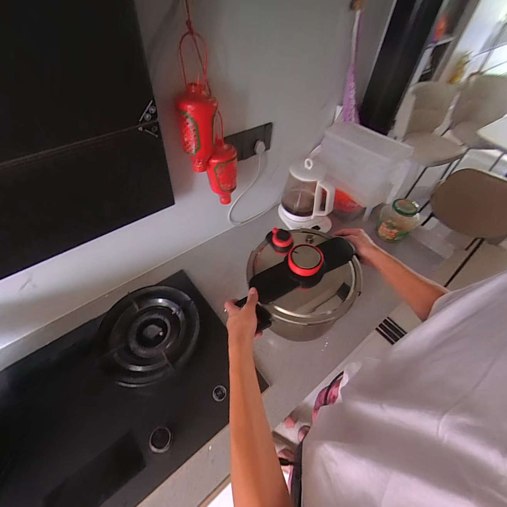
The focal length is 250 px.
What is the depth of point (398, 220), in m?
0.843
